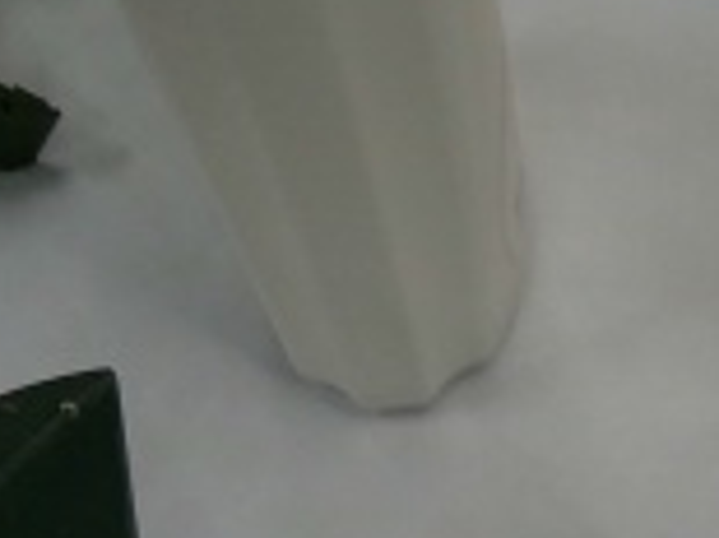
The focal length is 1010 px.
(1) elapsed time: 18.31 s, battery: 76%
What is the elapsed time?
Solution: 18.31 s
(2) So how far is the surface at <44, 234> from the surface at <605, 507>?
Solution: approx. 0.145 meters
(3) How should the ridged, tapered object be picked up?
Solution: Grip gently around its ridged sides
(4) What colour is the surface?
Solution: Light grey or white
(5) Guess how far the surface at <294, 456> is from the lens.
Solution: approx. 0.200 meters
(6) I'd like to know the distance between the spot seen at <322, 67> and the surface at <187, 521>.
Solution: approx. 0.099 meters
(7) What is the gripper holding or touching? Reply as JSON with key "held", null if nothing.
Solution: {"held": null}
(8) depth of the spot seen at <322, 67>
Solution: approx. 0.136 meters
